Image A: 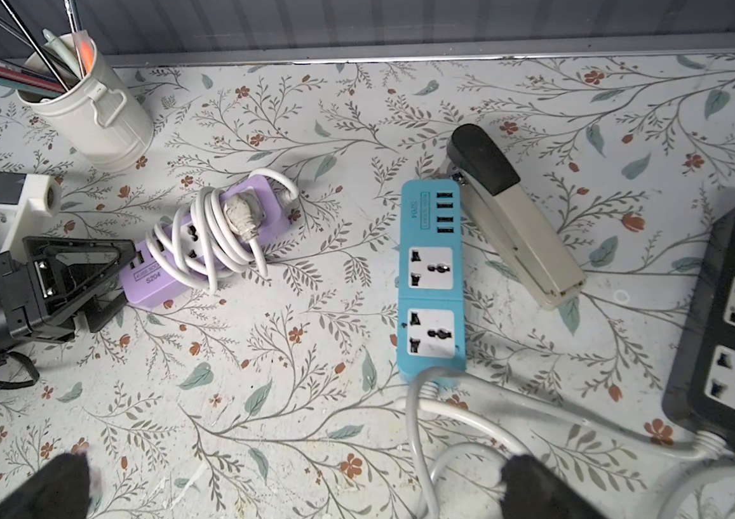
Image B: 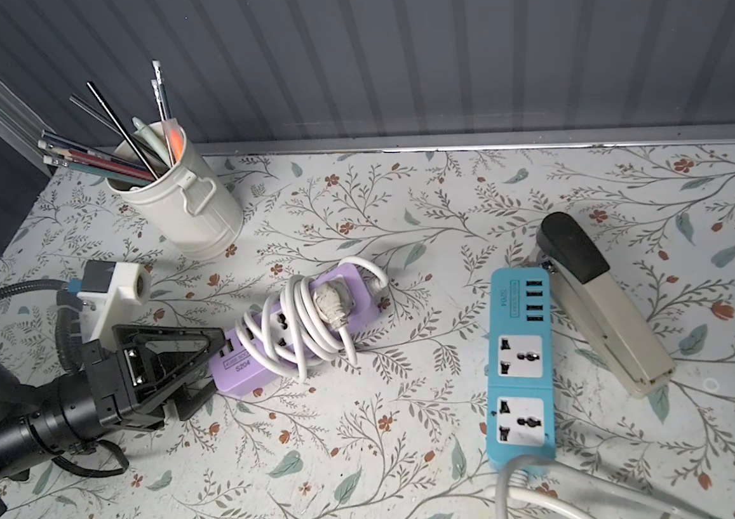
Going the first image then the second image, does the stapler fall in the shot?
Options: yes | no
yes
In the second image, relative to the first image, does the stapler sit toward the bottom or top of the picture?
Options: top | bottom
bottom
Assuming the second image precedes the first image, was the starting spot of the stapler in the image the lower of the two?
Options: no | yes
yes
